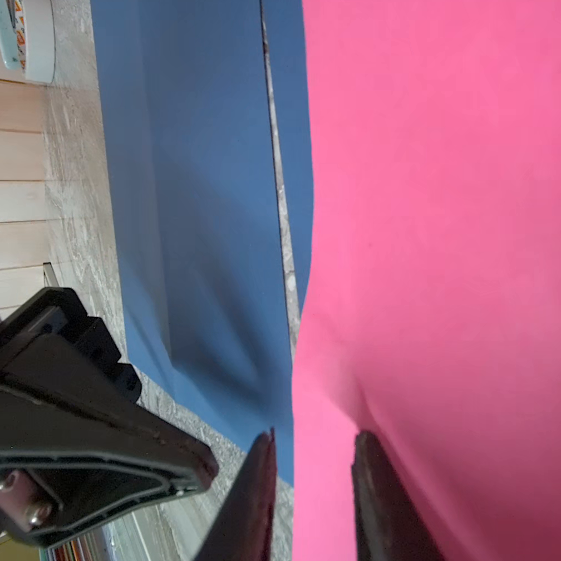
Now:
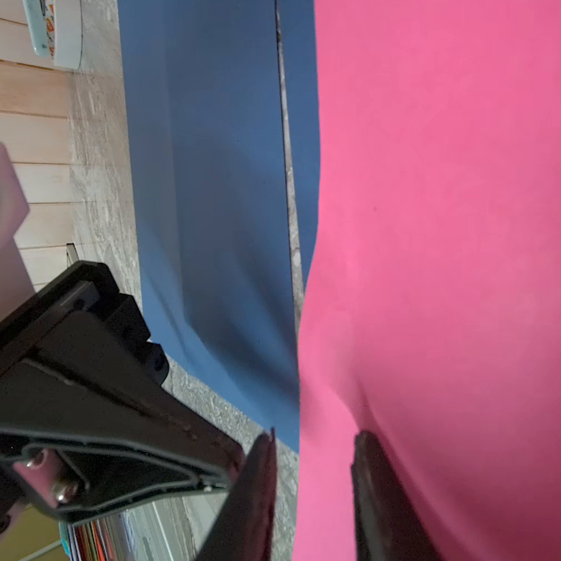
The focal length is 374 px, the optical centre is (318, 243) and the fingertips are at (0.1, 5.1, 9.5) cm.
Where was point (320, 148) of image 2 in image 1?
[315, 166]
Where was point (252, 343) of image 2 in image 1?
[223, 362]
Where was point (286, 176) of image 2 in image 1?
[277, 195]
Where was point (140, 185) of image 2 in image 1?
[118, 204]
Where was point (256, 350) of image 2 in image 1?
[227, 368]
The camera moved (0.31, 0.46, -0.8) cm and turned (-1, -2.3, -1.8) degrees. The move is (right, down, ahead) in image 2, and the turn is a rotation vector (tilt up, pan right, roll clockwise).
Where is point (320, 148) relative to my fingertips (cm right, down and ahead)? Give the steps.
Same point in image 1: (315, 166)
Lens distortion: small
Without the rotation = (315, 166) rotated by (1, 2.3, 1.8) degrees = (333, 159)
Disparity in x = 333 - 320 = 13 px
Pixels from centre = 333 - 318 = 15 px
Depth = (focal length × move right - pixels from centre × move ahead) / disparity = (374 × 0.31 - 15 × (-0.8)) / 13 = (115.94 - (-12)) / 13 = 127.94 / 13 = 9.8 cm
Right of the camera ≈ 0.0 cm
Down from the camera ≈ -2.3 cm
From the fingertips = (right, down, depth) - fingertips = (0.0, -2.3, 9.8) - (0.1, 5.1, 9.5) = (-0.1, -7.4, 0.3) cm
Would closing now pinch that exact spot? no
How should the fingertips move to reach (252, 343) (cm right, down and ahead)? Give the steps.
Same point in image 1: (223, 362)
Lens distortion: small, but non-square pixels can throw off triangulation
Depth by eye ≈ 16.1 cm
Right of the camera ≈ -2.8 cm
Down from the camera ≈ 4.0 cm
From the fingertips = (right, down, depth) - fingertips = (-2.8, 4.0, 16.1) - (0.1, 5.1, 9.5) = (-2.9, -1.1, 6.6) cm
Would closing now pinch that exact spot? no
